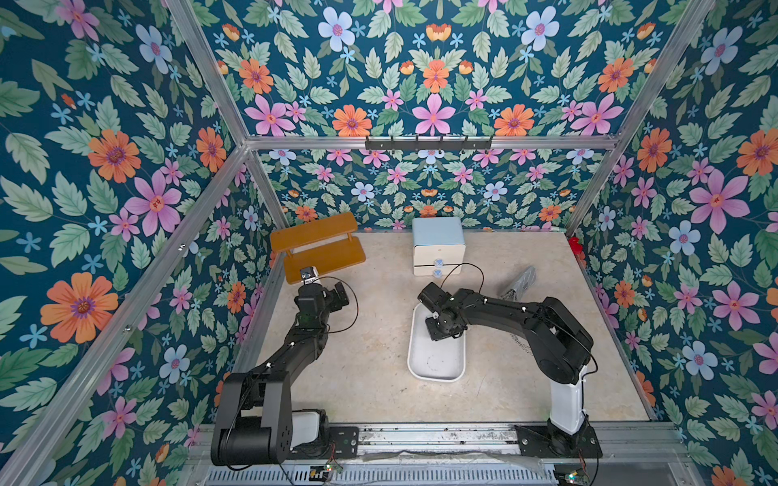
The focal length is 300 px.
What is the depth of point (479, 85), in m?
0.831
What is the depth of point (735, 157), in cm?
62.7
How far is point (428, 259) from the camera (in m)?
1.017
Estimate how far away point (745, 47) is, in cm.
61.0
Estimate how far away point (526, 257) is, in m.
1.146
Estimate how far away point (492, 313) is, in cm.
60.2
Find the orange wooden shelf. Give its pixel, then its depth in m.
(350, 252), 1.161 m
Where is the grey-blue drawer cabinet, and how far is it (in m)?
(438, 245), 0.964 m
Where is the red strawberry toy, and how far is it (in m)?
(576, 248), 1.192 m
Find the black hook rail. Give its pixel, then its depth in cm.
(466, 144), 93.6 cm
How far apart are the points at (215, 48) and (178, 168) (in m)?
0.327
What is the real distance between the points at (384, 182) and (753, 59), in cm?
93.9
